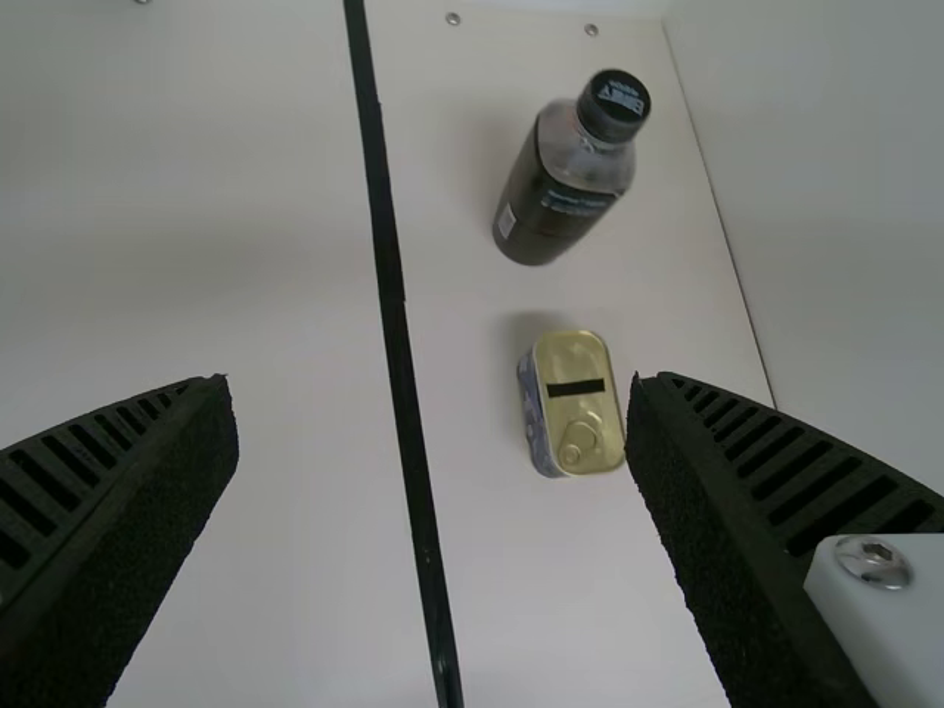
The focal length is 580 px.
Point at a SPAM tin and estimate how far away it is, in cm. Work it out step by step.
Position in the image: (565, 375)
Edge pixels: (560, 332), (581, 475)
Size in pixels = √((581 - 560)² + (475 - 332)²) = 145 px
Actual size ≈ 9.8 cm
Distance = focal length × actual size / size in pixels = 580 × 9.8 / 145 = 39.2 cm
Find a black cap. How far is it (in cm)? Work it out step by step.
Position in the image: (614, 103)
Edge pixels: (592, 135), (635, 77)
Size in pixels = √((635 - 592)² + (135 - 77)²) = 72 px
Actual size ≈ 4.2 cm
Distance = focal length × actual size / size in pixels = 580 × 4.2 / 72 = 33.8 cm
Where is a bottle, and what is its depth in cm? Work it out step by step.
Position in the image: (575, 165)
Edge pixels: (523, 144), (624, 193)
Size in pixels = √((624 - 523)² + (193 - 144)²) = 112 px
Actual size ≈ 7.3 cm
Distance = focal length × actual size / size in pixels = 580 × 7.3 / 112 = 37.8 cm
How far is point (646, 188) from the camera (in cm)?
52.3
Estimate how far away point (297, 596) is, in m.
0.361
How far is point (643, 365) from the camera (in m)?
0.470
